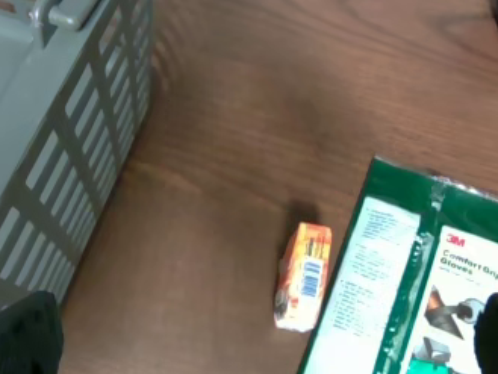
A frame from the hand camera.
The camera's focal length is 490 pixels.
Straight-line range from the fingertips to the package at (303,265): 10.9 in.
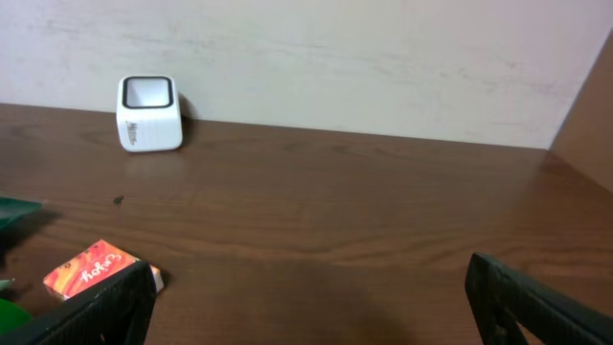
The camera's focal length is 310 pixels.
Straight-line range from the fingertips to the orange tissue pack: 9.5 in.
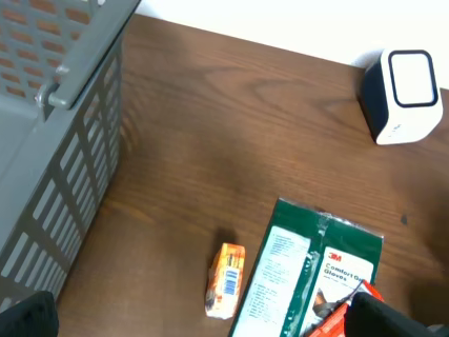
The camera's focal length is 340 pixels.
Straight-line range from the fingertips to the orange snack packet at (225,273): 10.9 in.
